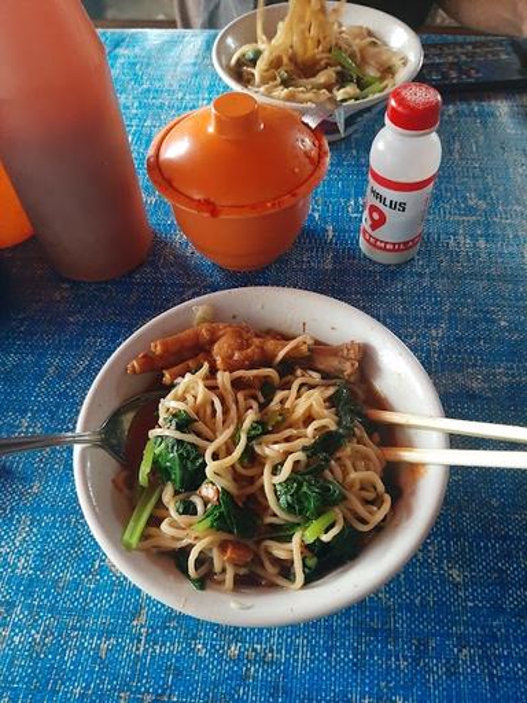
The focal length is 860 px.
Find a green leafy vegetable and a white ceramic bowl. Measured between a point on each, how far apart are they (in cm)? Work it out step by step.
Green leafy vegetable: at (308, 494), depth: about 43.1 cm
White ceramic bowl: at (335, 584), depth: about 40.1 cm
Difference across the image: about 3.8 cm
Depth difference = 43.1 - 40.1 = 3.0 cm
Distance = sqrt(difference across the image^2 + depth difference^2) = sqrt(3.8^2 + 3.0^2) = 4.8 cm
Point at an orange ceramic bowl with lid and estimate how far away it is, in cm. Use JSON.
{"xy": [239, 177], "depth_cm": 50.7}
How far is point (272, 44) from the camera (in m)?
0.69
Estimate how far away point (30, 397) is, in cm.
52.6
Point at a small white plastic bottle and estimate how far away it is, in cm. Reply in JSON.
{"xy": [401, 175], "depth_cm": 52.5}
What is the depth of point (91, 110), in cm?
49.6
